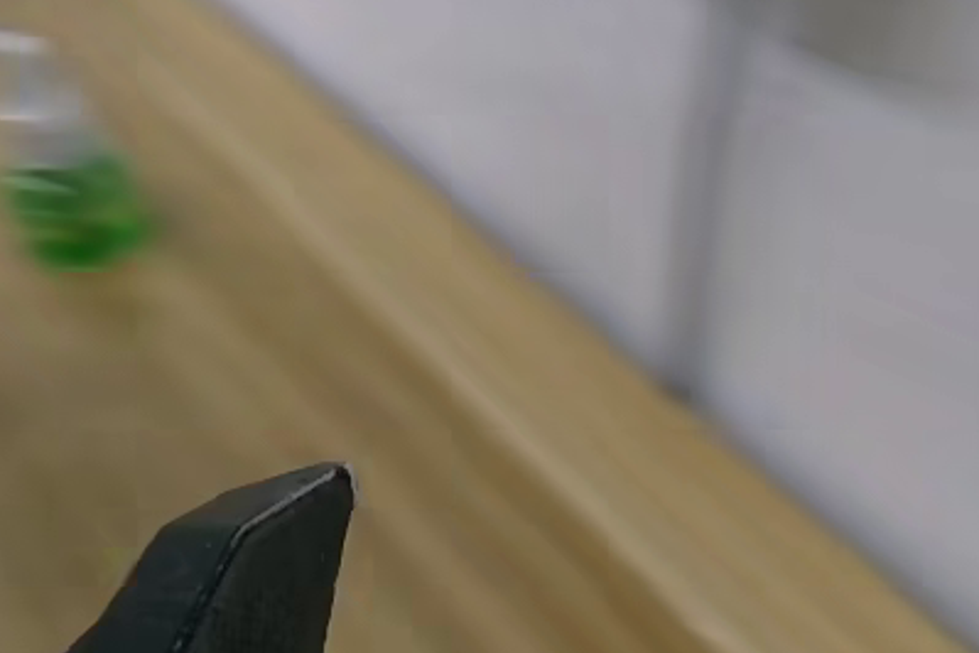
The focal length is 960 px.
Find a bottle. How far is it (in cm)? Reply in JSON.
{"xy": [65, 182], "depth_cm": 31.4}
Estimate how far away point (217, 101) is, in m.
0.412
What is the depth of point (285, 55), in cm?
45.7
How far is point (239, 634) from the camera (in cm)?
7.3
